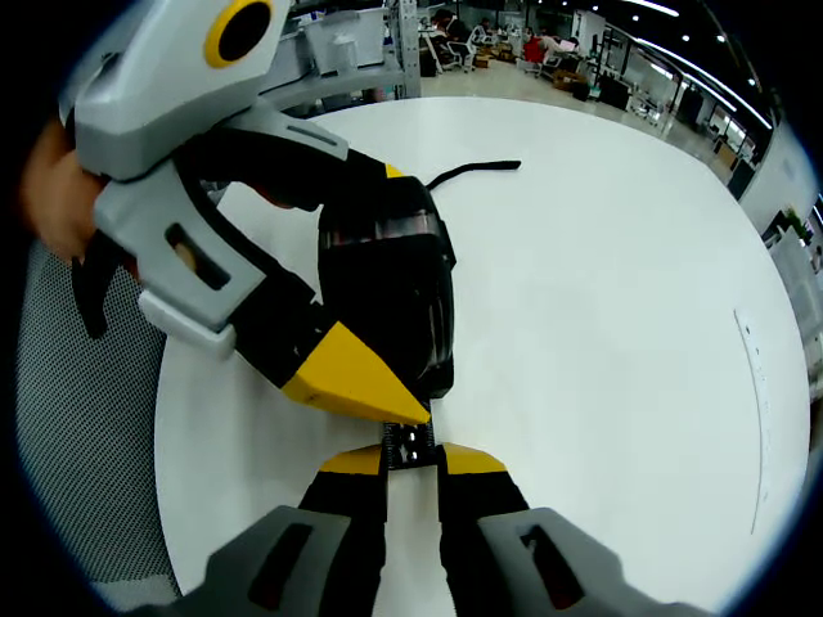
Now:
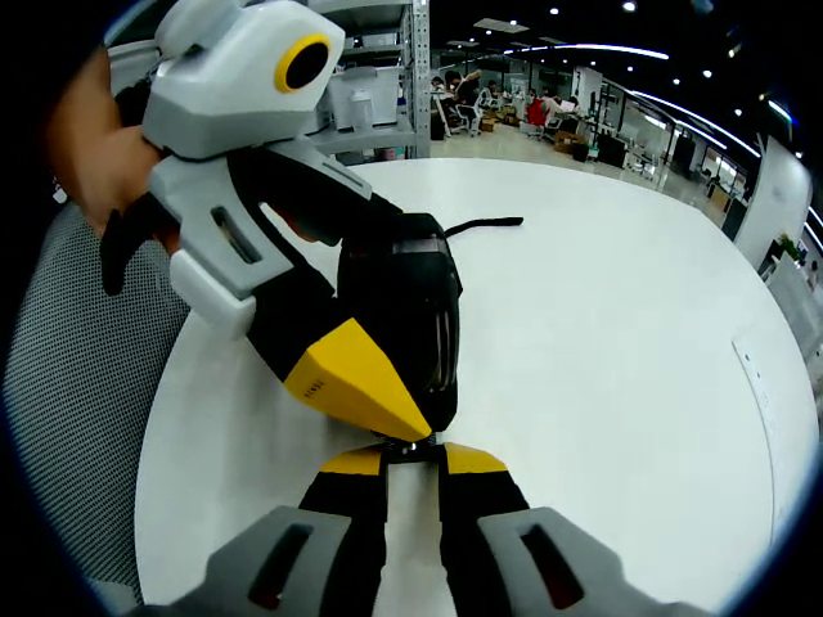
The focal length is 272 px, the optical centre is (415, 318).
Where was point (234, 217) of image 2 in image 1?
[192, 233]
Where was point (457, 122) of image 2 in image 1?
[449, 59]
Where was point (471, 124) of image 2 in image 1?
[464, 60]
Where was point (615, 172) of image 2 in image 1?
[617, 115]
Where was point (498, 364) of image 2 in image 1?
[496, 330]
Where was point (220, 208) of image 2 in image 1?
[175, 226]
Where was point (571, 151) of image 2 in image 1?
[571, 89]
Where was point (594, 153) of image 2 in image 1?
[596, 93]
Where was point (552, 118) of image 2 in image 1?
[550, 57]
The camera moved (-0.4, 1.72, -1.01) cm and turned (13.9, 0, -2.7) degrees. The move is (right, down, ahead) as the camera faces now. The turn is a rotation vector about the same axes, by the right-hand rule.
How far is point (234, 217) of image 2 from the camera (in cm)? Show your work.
Same point in image 1: (192, 233)
Lens distortion: too large to triangulate
Depth ≈ 6.6 cm
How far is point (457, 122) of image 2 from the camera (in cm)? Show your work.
Same point in image 1: (449, 59)
Lens distortion: too large to triangulate
Depth ≈ 327.9 cm
